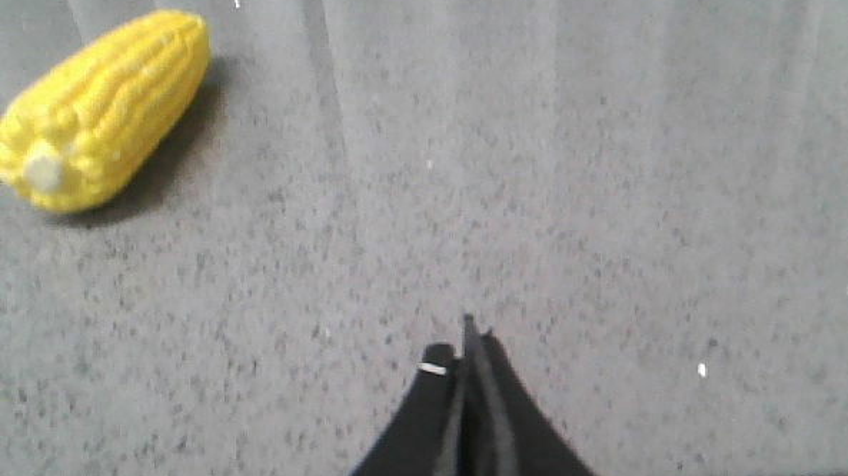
Relative to the end effector, the corn falls on the left.
The approach depth from the fingertips to the corn is about 15.8 cm.
